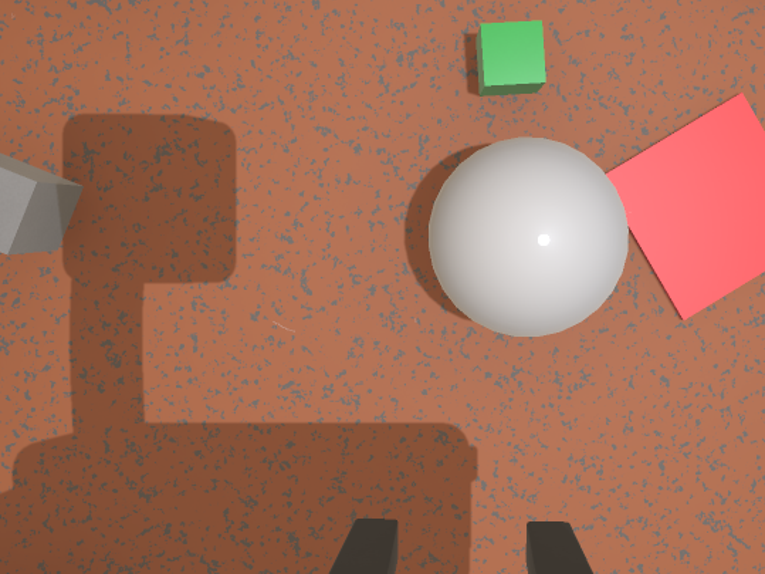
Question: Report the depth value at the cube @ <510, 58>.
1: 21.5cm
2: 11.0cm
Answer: 1

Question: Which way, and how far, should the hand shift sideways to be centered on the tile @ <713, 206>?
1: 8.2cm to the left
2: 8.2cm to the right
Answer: 2

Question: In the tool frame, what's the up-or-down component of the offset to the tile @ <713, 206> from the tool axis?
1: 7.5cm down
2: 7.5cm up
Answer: 2

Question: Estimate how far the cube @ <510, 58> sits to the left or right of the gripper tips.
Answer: 1.4cm to the right

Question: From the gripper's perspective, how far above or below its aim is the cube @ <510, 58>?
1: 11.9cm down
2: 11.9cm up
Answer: 2

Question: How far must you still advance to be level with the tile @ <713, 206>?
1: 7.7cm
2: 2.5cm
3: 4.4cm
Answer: 1

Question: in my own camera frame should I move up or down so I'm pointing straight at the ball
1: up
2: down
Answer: 1

